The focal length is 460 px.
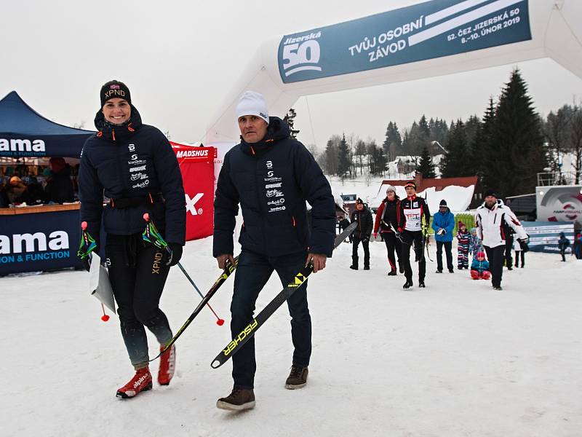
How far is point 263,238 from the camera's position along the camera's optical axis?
9.59ft

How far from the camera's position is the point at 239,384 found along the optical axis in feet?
8.93

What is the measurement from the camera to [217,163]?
500 inches

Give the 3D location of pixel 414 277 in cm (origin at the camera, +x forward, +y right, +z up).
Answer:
(952, 254, -122)

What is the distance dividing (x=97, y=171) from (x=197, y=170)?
9.53 m

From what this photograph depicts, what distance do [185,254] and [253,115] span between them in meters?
8.20

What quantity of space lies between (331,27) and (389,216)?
506 cm

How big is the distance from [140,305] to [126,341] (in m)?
0.33

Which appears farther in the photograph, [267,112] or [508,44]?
[508,44]

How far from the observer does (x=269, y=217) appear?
291 cm

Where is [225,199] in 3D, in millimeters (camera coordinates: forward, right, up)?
(3119, -444, 125)

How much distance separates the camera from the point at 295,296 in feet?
9.91

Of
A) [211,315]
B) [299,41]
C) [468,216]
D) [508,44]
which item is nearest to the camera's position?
[211,315]

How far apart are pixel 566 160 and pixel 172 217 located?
77171mm

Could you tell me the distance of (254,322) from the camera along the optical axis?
2787 millimetres

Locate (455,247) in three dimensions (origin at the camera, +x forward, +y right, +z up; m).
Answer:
(24.08, 8.57, -1.49)

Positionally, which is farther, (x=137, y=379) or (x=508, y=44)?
(x=508, y=44)

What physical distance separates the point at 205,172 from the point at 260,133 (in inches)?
387

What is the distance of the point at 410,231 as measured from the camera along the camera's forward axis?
27.2 ft

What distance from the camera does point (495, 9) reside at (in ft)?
31.3

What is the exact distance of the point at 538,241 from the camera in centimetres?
2398

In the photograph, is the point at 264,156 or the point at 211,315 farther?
the point at 211,315

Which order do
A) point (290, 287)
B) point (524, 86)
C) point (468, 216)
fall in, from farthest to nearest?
point (524, 86) → point (468, 216) → point (290, 287)
